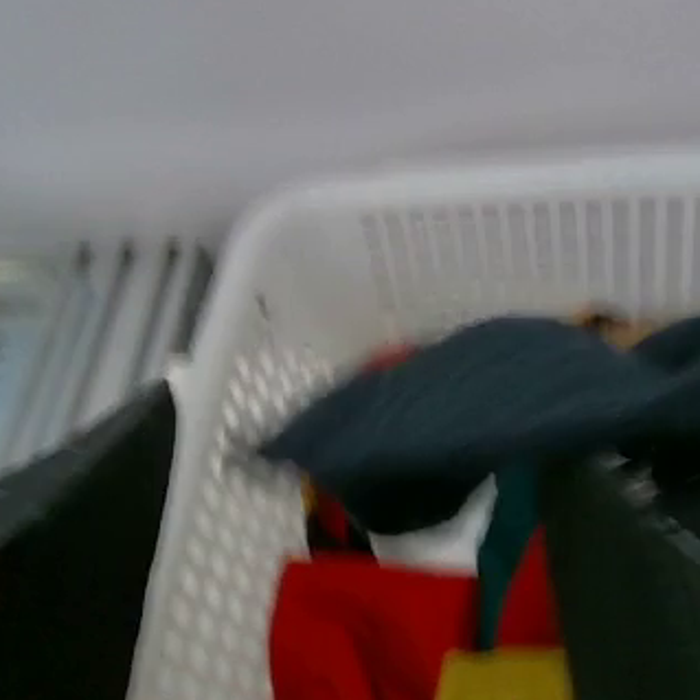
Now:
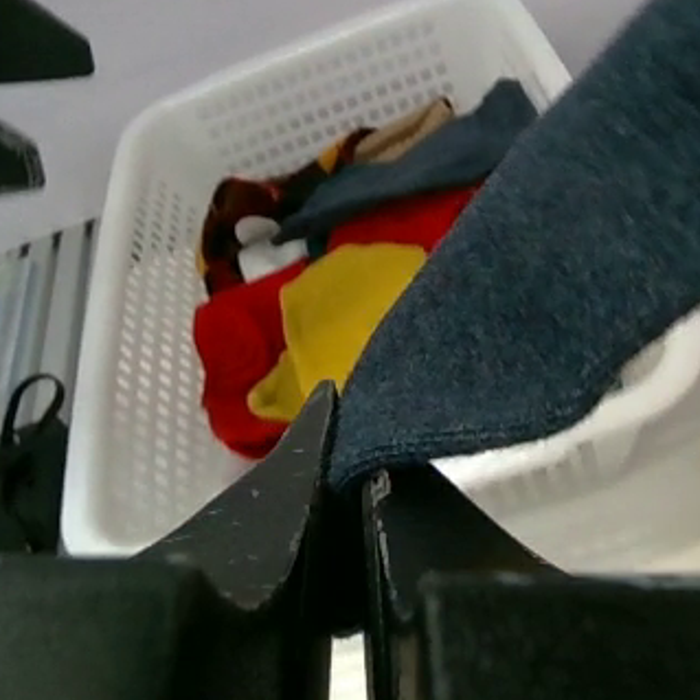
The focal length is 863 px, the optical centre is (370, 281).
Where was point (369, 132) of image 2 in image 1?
[607, 317]
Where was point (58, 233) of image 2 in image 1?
[130, 246]
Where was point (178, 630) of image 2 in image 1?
on the gripper
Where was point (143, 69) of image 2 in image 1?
[293, 91]
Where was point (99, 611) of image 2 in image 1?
on the gripper
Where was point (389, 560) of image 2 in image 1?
on the gripper
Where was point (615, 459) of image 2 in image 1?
out of view
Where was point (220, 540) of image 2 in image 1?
on the gripper
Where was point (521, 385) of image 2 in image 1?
moved
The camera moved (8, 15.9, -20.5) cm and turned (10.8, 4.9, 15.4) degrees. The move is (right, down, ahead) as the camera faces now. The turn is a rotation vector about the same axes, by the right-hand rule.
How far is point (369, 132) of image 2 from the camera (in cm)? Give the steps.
Match in image 1: (607, 317)
Lens distortion: small
With the camera's turn undone = (607, 317) rotated by (-10.8, -4.9, -15.4) degrees = (556, 424)
Parallax in y = 424 − 132 = 292 px
Pixels from centre = 424 − 281 = 143 px
Depth = (focal length × move down − pixels from centre × move ahead) ÷ parallax = (863 × 15.9 − 143 × (-20.5)) ÷ 292 = (13721.7 − (-2931.5)) ÷ 292 = 16653.2 ÷ 292 = 57.0 cm
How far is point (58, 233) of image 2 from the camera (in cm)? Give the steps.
Match in image 1: (130, 246)
Lens distortion: small
With the camera's turn undone = (130, 246) rotated by (-10.8, -4.9, -15.4) degrees = (66, 488)
Parallax in y = 488 − 233 = 255 px
Pixels from centre = 488 − 281 = 207 px
Depth = (focal length × move down − pixels from centre × move ahead) ÷ parallax = (863 × 15.9 − 207 × (-20.5)) ÷ 255 = (13721.7 − (-4243.5)) ÷ 255 = 17965.2 ÷ 255 = 70.5 cm
